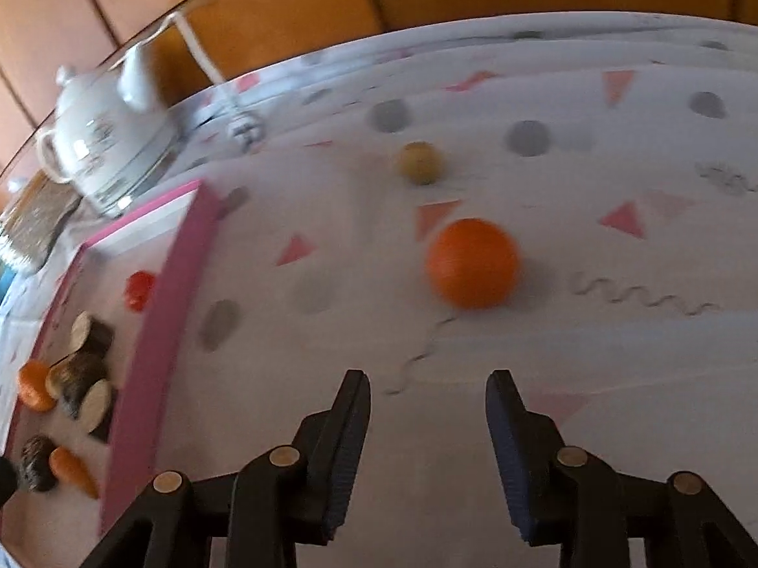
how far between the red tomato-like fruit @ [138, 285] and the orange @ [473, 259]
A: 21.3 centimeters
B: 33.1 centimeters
A: 21.3 centimeters
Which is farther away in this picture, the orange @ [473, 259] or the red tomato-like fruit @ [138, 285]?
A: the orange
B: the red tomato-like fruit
B: the red tomato-like fruit
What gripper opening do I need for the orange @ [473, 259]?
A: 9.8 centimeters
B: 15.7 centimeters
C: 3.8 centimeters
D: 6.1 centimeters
C: 3.8 centimeters
